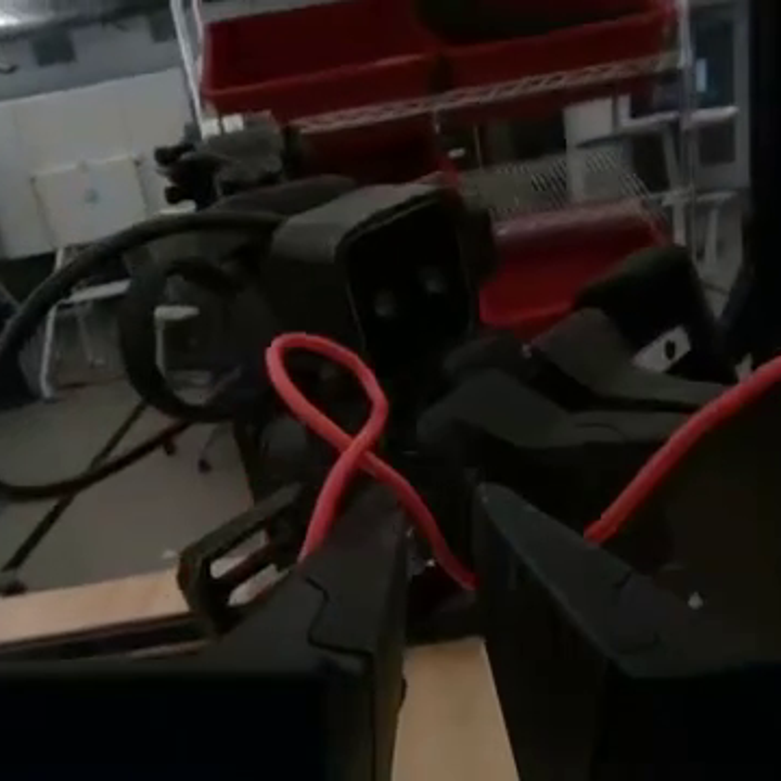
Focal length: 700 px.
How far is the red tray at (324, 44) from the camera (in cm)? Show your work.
Actual span: about 56.5 cm
Edge pixels: (205, 77), (434, 42)
Apparent span = sqrt((434 - 205)^2 + (77 - 42)^2) = 232 px
Distance = focal length * actual span / apparent span = 700 * 56.5 / 232 = 170.5 cm
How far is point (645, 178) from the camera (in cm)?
218.3
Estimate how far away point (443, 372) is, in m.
0.19
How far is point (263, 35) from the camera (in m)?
1.80
